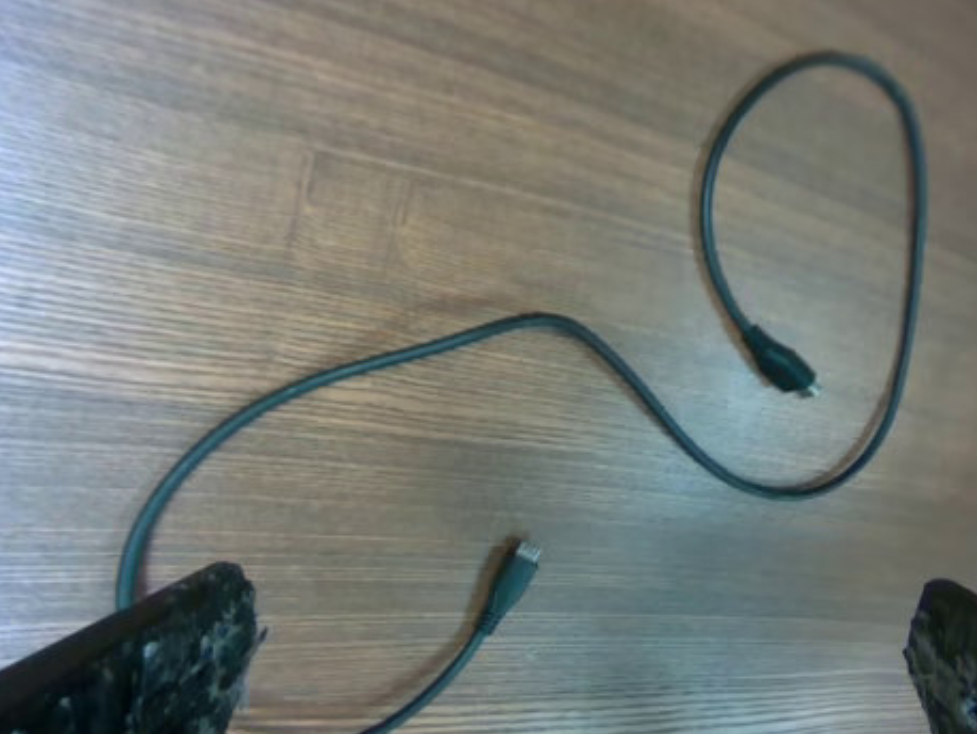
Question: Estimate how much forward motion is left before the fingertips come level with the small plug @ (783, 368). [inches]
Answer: approx. 10.0 inches

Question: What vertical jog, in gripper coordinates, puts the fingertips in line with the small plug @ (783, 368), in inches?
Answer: down: 3.5 inches

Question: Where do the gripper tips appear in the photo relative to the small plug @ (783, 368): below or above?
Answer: below

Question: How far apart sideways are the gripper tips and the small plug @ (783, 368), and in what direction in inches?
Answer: right: 3.9 inches

